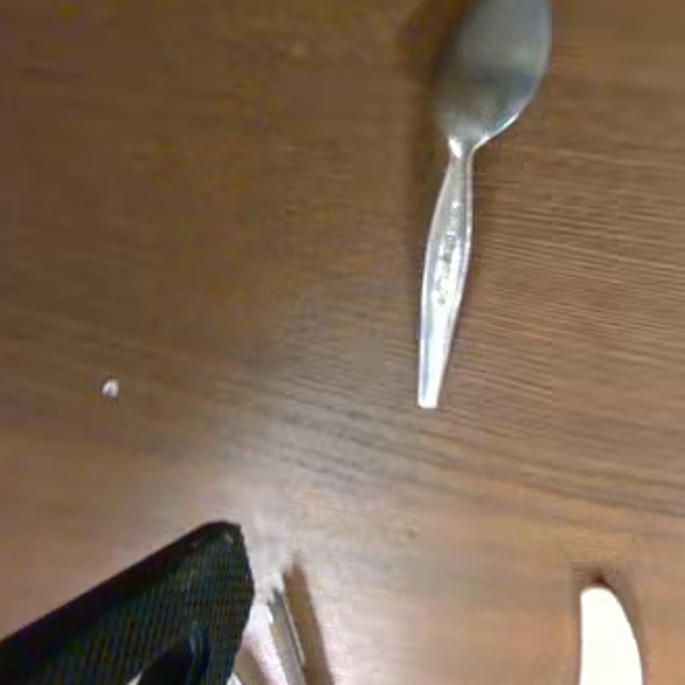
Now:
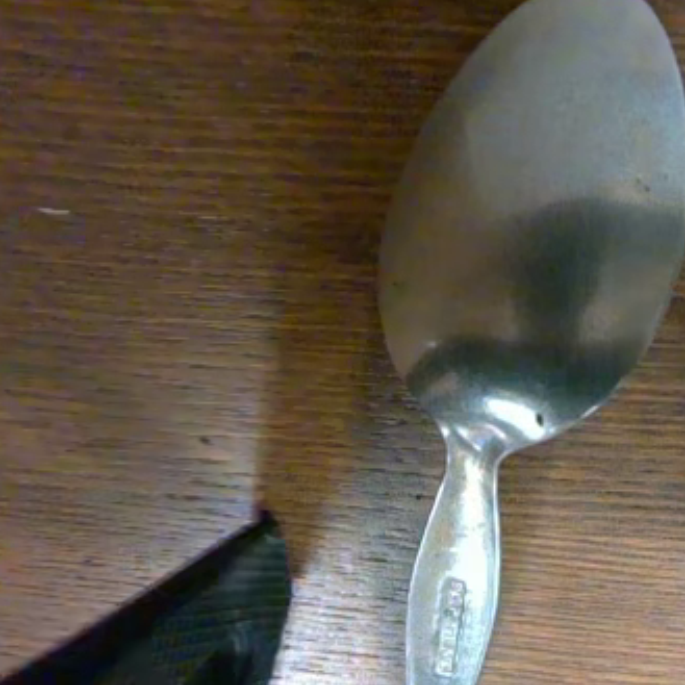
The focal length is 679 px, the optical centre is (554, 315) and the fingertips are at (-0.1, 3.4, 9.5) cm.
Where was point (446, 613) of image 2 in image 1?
[443, 259]
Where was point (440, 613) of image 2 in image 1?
[441, 260]
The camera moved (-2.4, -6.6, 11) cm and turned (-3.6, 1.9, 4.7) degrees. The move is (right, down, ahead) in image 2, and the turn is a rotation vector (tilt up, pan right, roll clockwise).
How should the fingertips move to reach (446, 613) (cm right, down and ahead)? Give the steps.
Same point in image 1: (443, 259)
Lens distortion: small
With the camera's turn undone = (443, 259) rotated by (3.6, -1.9, -4.7) degrees = (413, 226)
Parallax in y = 226 - 613 = -387 px
Pixels from centre = 226 - 315 = -89 px
Depth = (focal length * move down - pixels from centre * move ahead) / parallax = (679 * (-6.6) - (-89) * 11) / (-387) = (-4481.4 - (-979)) / (-387) = -3502.4 / (-387) = 9.1 cm
Right of the camera = (x - centre x) * depth / focal length = (446 - 554) * 9.1 / 679 = -1.4 cm
Down from the camera = (y - centre y) * depth / focal length = (613 - 315) * 9.1 / 679 = 4.0 cm
Offset = (right, down, depth) - fingertips = (-1.4, 4.0, 9.1) - (-0.1, 3.4, 9.5) = (-1.3, 0.6, -0.4) cm
If I closed now, would that point be between the fingertips? yes
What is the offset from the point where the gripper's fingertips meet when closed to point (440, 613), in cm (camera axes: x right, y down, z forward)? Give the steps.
Same point in image 1: (441, 260)
Lens distortion: small
With the camera's turn undone = (441, 260) rotated by (3.6, -1.9, -4.7) degrees = (411, 227)
Parallax in y = 227 - 613 = -386 px
Pixels from centre = 227 - 315 = -88 px
Depth = (focal length * move down - pixels from centre * move ahead) / parallax = (679 * (-6.6) - (-88) * 11) / (-386) = (-4481.4 - (-968)) / (-386) = -3513.4 / (-386) = 9.1 cm
Right of the camera = (x - centre x) * depth / focal length = (440 - 554) * 9.1 / 679 = -1.5 cm
Down from the camera = (y - centre y) * depth / focal length = (613 - 315) * 9.1 / 679 = 4.0 cm
Offset = (right, down, depth) - fingertips = (-1.5, 4.0, 9.1) - (-0.1, 3.4, 9.5) = (-1.4, 0.6, -0.4) cm
If I closed now, would that point be between the fingertips? yes
